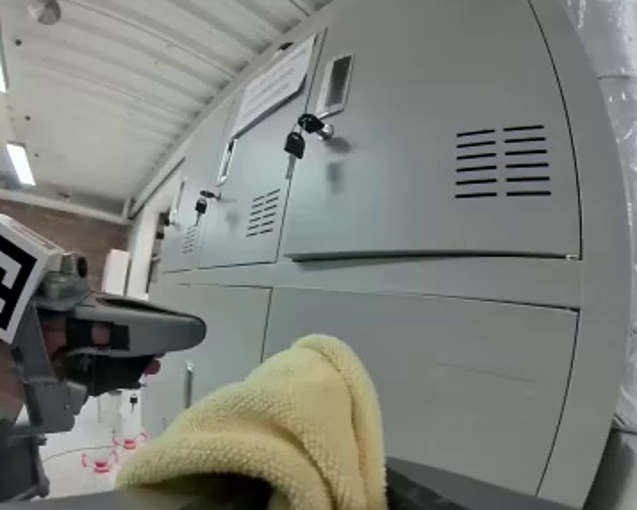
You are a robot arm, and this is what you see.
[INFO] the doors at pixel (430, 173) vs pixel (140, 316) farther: The doors at pixel (430, 173).
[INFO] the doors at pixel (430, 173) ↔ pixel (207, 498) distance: 236 millimetres.
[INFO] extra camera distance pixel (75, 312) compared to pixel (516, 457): 39 millimetres.
